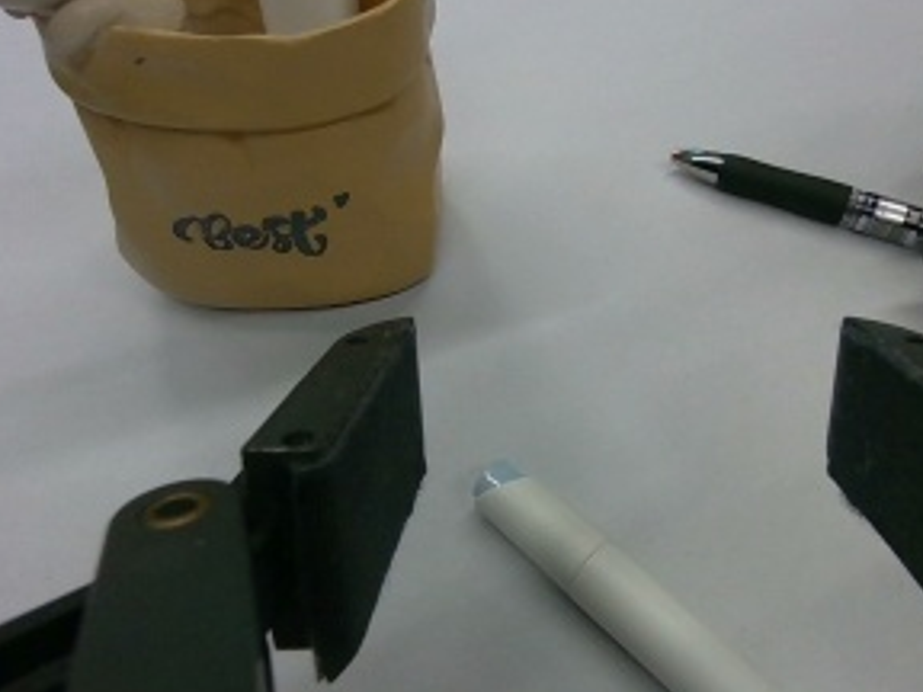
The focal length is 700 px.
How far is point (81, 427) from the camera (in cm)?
15.9
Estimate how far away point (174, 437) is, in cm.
16.0
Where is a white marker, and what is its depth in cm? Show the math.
Position in the image: (613, 575)
Edge pixels: (598, 623), (645, 571)
Apparent size = sqrt((645 - 598)^2 + (623 - 571)^2) = 70 px
Actual size ≈ 1.3 cm
Depth = focal length * actual size / apparent size = 700 * 1.3 / 70 = 13.0 cm
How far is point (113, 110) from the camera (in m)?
0.131
